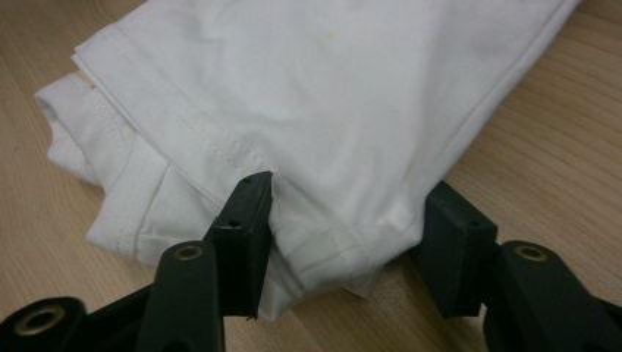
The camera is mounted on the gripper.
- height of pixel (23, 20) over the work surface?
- Its height is 0.0 cm.
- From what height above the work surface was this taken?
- The camera is at 11.2 cm.
